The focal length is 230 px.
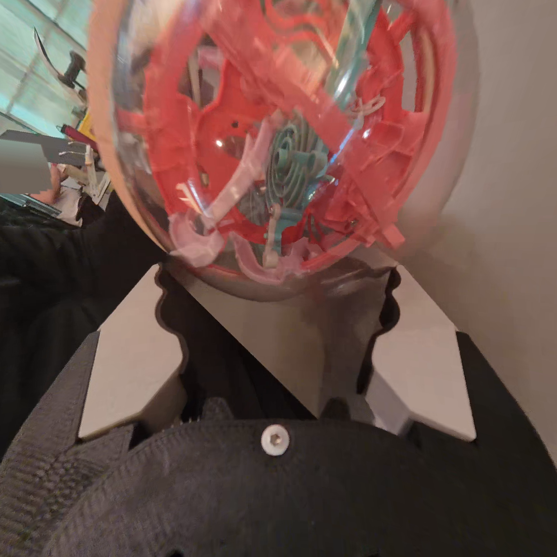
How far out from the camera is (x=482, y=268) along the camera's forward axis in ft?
0.467

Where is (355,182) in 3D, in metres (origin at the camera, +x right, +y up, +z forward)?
(0.027, 0.033, 0.082)

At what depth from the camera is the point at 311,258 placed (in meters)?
0.105

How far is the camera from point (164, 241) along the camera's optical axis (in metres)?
0.103

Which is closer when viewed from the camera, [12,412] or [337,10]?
[337,10]

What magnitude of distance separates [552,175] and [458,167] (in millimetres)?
75

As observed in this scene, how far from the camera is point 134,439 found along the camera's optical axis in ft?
0.175

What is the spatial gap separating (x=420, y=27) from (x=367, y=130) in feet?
0.090

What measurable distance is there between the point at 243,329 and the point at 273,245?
16.8 cm

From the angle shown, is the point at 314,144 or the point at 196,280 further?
the point at 196,280

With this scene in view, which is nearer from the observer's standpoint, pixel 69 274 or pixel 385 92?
pixel 385 92

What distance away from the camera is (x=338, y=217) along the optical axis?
3.69 inches

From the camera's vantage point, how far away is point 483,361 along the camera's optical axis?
2.81 inches

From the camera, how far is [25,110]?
3.556 m

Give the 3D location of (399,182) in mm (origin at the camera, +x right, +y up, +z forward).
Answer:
(46, 37, 90)

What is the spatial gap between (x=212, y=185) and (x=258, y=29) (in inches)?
1.78

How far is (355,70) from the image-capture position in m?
0.070
